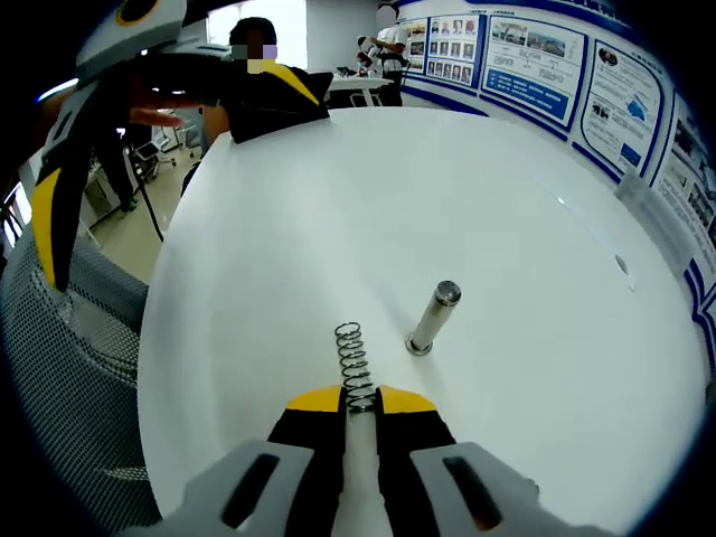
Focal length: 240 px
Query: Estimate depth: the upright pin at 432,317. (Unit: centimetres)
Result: 10.4 centimetres
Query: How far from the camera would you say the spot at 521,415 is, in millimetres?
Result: 106 millimetres
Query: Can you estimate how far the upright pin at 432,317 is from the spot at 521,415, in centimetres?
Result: 9.8 centimetres
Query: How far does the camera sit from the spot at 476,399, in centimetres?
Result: 11.6 centimetres
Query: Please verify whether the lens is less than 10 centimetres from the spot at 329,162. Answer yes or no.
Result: No
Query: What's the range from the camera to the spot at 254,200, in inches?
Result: 9.4 inches
